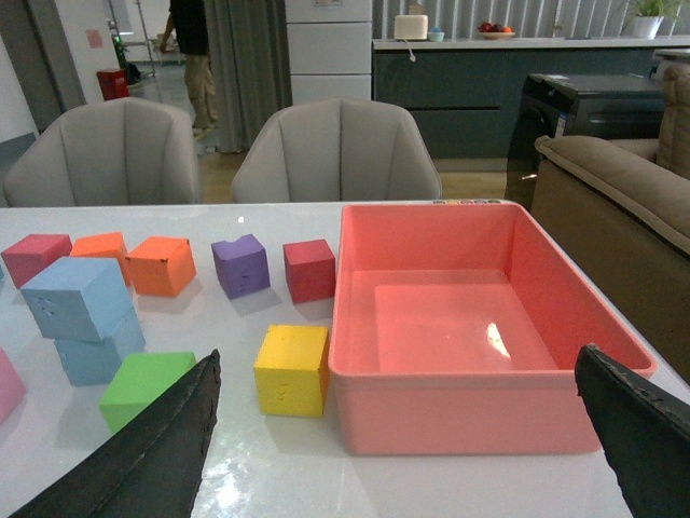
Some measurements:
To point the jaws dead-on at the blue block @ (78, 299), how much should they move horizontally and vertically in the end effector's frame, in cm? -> Go 25.3 cm left and 15.2 cm down.
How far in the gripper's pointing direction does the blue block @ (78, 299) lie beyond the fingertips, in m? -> The blue block @ (78, 299) is 0.243 m ahead.
